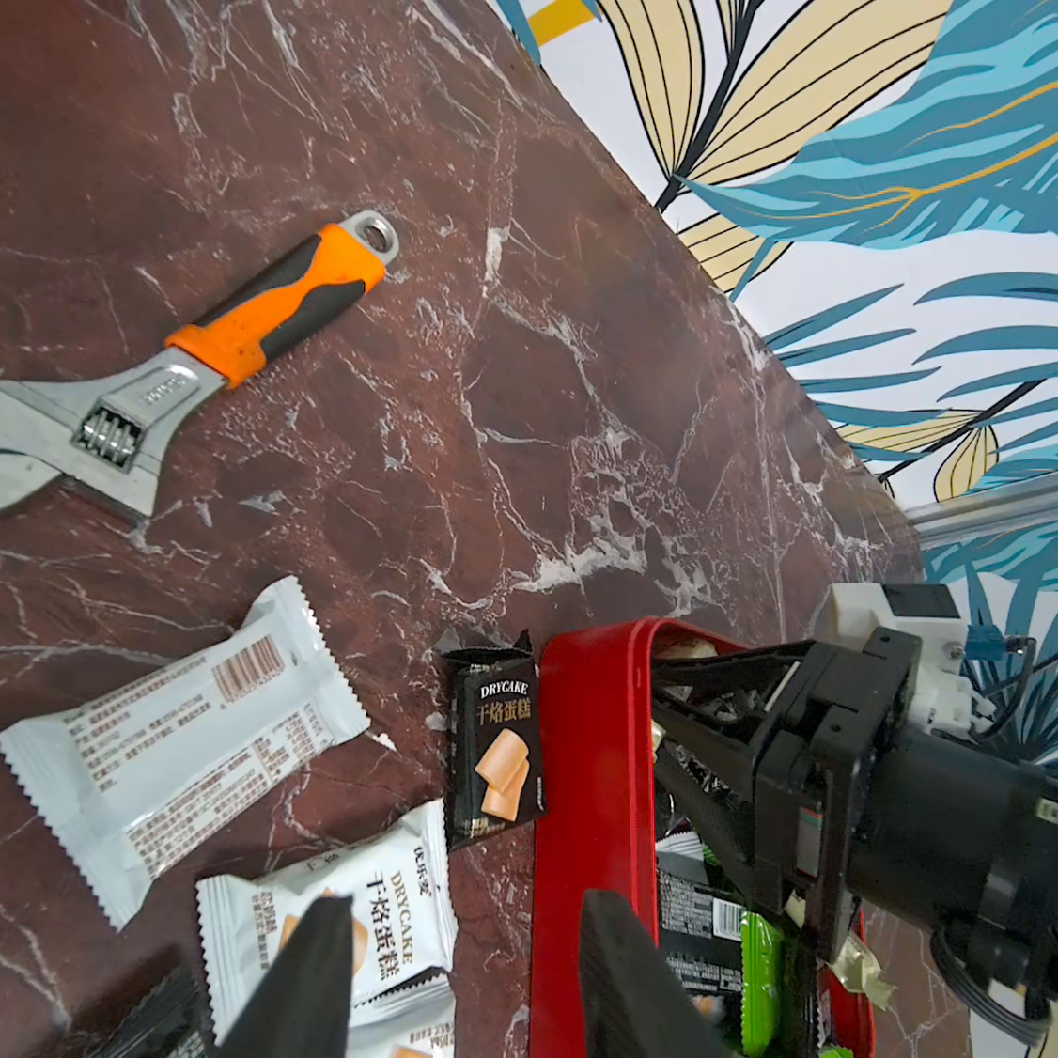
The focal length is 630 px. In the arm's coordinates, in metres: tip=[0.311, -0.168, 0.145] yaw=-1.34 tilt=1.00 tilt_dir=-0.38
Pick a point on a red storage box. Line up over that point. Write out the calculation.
Red storage box: at (594, 835)
Spot straight below the gripper: (191, 847)
Gap right in the image: about 0.149 m
Gap up in the image: about -0.005 m
Image right, in the arm's axes = (cos(yaw), sin(yaw)) = (cos(-1.34), sin(-1.34)) = (0.229, -0.973)
Image up, in the arm's axes = (-sin(yaw), cos(yaw)) = (0.973, 0.229)
Move = gap right * image right + gap up * image up = 0.149 * (0.229, -0.973) + (-0.005) * (0.973, 0.229) = (0.029, -0.146) m
Target = tip + move = (0.311, -0.168) + (0.029, -0.146) = (0.340, -0.314) m
Length of the move = sqrt(0.029^2 + (-0.146)^2) = 0.149 m
Lined up to begin with (within 0.02 m)? 0.149 >= 0.02, so no
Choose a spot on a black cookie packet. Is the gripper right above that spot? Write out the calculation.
Black cookie packet: at (494, 796)
Spot straight below the gripper: (191, 847)
Gap right in the image: about 0.113 m
Gap up in the image: about 0.009 m
Image right, in the arm's axes = (cos(yaw), sin(yaw)) = (cos(-1.34), sin(-1.34)) = (0.229, -0.973)
Image up, in the arm's axes = (-sin(yaw), cos(yaw)) = (0.973, 0.229)
Move = gap right * image right + gap up * image up = 0.113 * (0.229, -0.973) + 0.009 * (0.973, 0.229) = (0.035, -0.108) m
Target = tip + move = (0.311, -0.168) + (0.035, -0.108) = (0.346, -0.276) m
Length of the move = sqrt(0.035^2 + (-0.108)^2) = 0.114 m
Lined up (within 0.02 m)? 0.114 >= 0.02, so no
